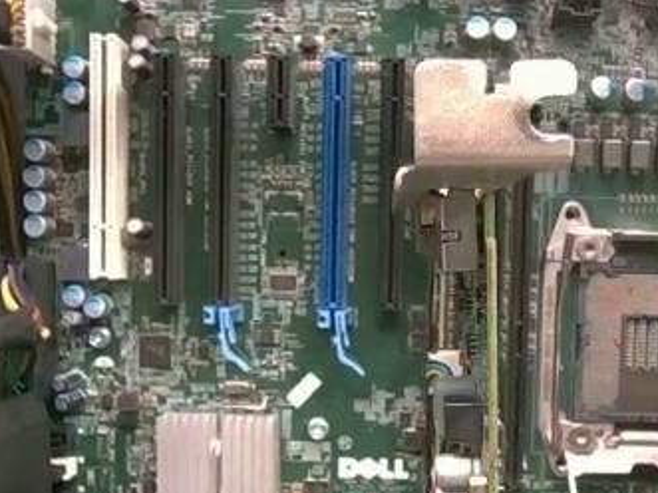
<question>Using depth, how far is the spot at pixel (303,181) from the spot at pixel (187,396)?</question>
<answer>0.091m</answer>
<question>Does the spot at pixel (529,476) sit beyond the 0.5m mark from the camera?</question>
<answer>No</answer>
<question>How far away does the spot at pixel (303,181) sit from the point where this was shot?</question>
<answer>0.295m</answer>
